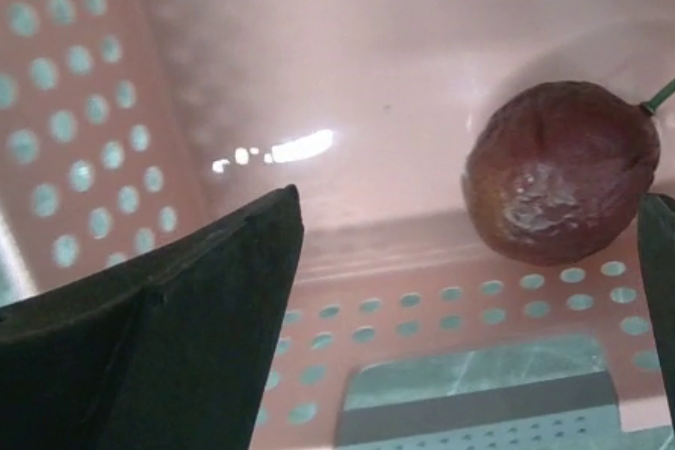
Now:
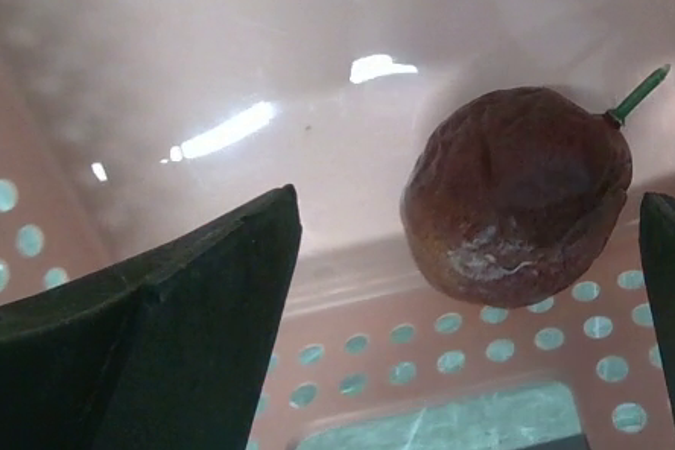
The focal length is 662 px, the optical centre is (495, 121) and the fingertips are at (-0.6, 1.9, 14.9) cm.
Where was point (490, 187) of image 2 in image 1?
[542, 150]
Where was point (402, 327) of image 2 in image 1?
[450, 289]
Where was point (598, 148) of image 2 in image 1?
[632, 129]
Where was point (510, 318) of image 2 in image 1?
[545, 285]
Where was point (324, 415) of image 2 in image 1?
[381, 352]
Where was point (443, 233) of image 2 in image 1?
[500, 186]
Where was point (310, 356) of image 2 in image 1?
[369, 307]
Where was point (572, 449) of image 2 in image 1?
[596, 382]
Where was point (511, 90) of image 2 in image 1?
[561, 82]
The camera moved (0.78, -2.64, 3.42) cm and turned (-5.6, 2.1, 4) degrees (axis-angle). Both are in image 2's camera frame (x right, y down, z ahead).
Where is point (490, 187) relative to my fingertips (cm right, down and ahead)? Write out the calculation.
In image 1: (542, 150)
Lens distortion: small
With the camera's turn undone = (542, 150) rotated by (5.6, -2.1, -4) degrees = (517, 83)
Parallax in y = 83 − 187 = -104 px
Pixels from centre = 83 − 121 = -38 px
Depth = (focal length × move down − pixels from centre × move ahead) ÷ parallax = (662 × (-2.64) − (-38) × 3.42) ÷ (-104) = (-1747.68 − (-129.96)) ÷ (-104) = -1617.72 ÷ (-104) = 15.6 cm
Right of the camera = (x − centre x) × depth ÷ focal length = (490 − 495) × 15.6 ÷ 662 = -0.1 cm
Down from the camera = (y − centre y) × depth ÷ focal length = (187 − 121) × 15.6 ÷ 662 = 1.6 cm
From the fingertips = (right, down, depth) − fingertips = (-0.1, 1.6, 15.6) − (-0.6, 1.9, 14.9) = (0.5, -0.3, 0.7) cm
Between the fingers? maybe
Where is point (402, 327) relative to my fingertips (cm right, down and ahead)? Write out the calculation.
In image 1: (450, 289)
Lens distortion: small
With the camera's turn undone = (450, 289) rotated by (5.6, -2.1, -4) degrees = (436, 226)
Parallax in y = 226 − 327 = -101 px
Pixels from centre = 226 − 121 = 105 px
Depth = (focal length × move down − pixels from centre × move ahead) ÷ parallax = (662 × (-2.64) − 105 × 3.42) ÷ (-101) = (-1747.68 − 359.1) ÷ (-101) = -2106.78 ÷ (-101) = 20.9 cm
Right of the camera = (x − centre x) × depth ÷ focal length = (402 − 495) × 20.9 ÷ 662 = -2.9 cm
Down from the camera = (y − centre y) × depth ÷ focal length = (327 − 121) × 20.9 ÷ 662 = 6.5 cm
From the fingertips = (right, down, depth) − fingertips = (-2.9, 6.5, 20.9) − (-0.6, 1.9, 14.9) = (-2.3, 4.6, 6.0) cm
Between the fingers? no
